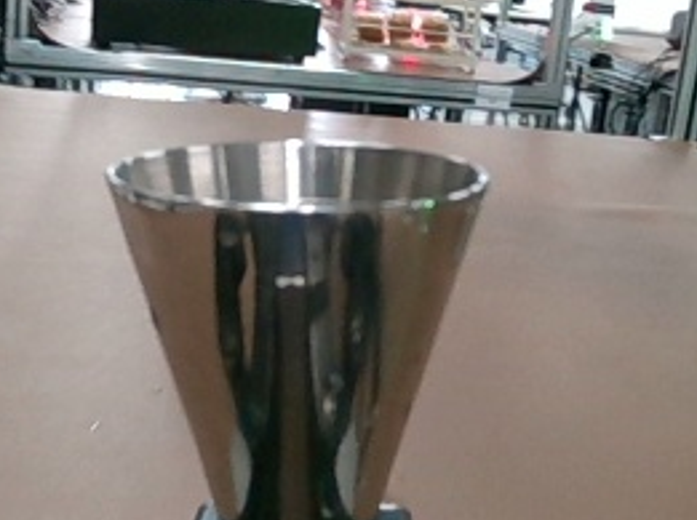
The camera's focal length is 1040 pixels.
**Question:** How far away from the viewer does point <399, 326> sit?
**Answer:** around 11.6 cm

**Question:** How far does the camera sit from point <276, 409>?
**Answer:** around 11.6 cm

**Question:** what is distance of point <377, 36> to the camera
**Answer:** around 246.6 cm

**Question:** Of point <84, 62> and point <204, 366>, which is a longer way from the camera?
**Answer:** point <84, 62>

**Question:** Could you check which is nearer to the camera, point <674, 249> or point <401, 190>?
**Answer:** point <401, 190>

